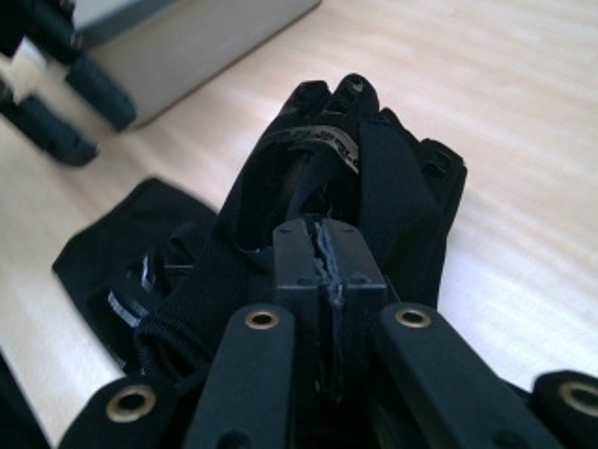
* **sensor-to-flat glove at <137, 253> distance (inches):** 9.3
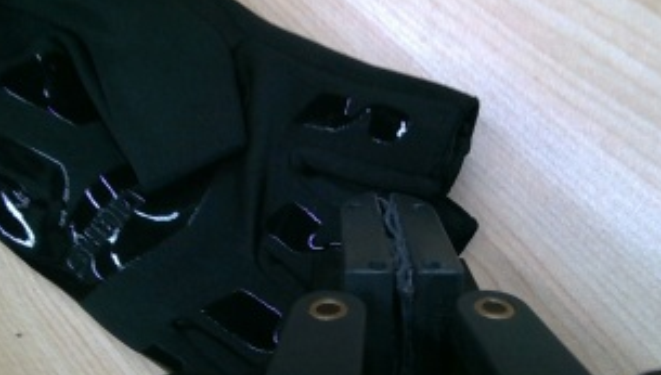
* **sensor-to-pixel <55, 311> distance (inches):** 5.4
